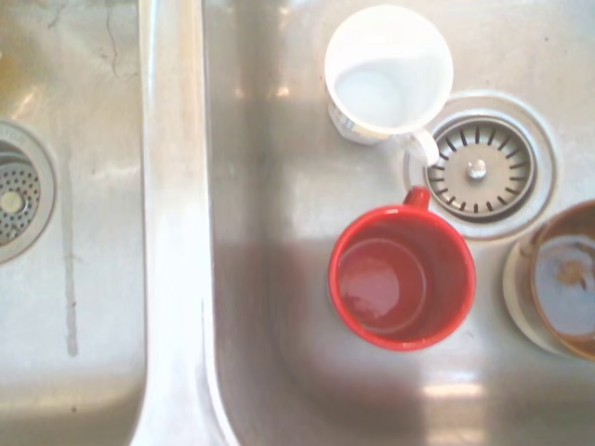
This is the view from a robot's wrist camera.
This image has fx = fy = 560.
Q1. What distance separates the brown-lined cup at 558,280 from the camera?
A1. Around 437 millimetres

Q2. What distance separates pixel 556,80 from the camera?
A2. Around 463 millimetres

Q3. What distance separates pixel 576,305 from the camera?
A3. Around 436 millimetres

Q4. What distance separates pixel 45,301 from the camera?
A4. Around 448 millimetres

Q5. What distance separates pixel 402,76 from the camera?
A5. Around 433 millimetres

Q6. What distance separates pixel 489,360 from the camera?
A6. Around 446 millimetres

